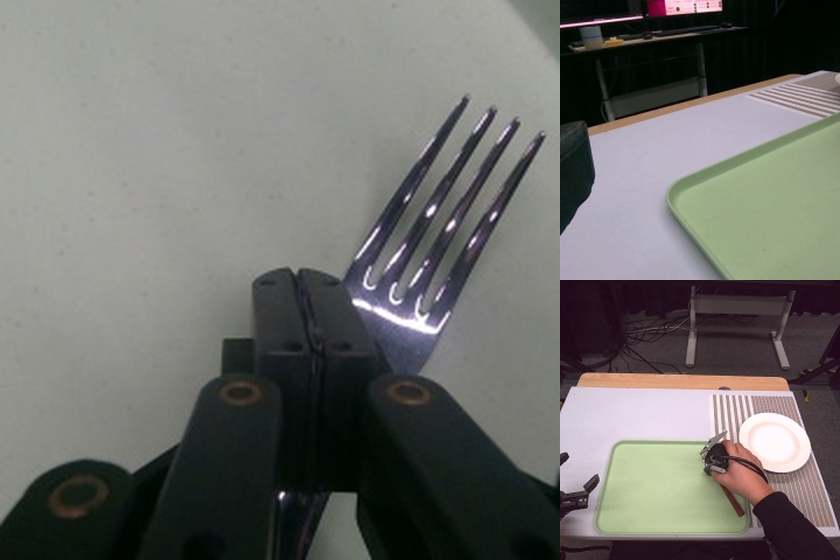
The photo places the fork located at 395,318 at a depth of 9.8 cm.
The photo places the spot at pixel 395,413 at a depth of 6.6 cm.
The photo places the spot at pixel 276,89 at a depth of 12.6 cm.
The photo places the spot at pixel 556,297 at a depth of 12.2 cm.
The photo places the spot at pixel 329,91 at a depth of 12.7 cm.
